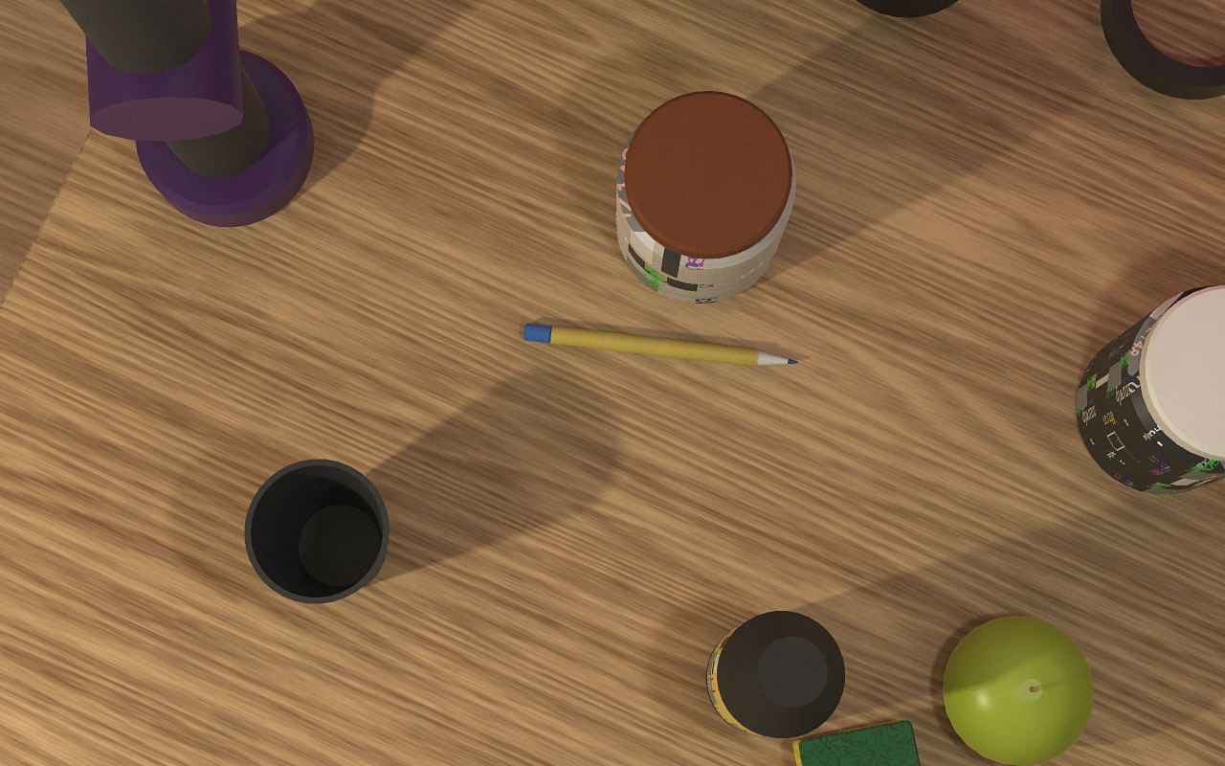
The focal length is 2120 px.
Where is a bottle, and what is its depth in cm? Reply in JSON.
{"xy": [776, 675], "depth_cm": 90.5}
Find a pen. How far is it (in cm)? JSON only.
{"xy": [651, 346], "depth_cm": 109.4}
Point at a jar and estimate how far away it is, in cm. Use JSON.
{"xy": [703, 196], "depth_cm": 100.1}
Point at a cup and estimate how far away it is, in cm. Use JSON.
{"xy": [317, 531], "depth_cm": 108.3}
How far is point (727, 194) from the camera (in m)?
1.001
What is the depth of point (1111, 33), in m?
1.119
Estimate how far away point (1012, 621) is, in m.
1.034
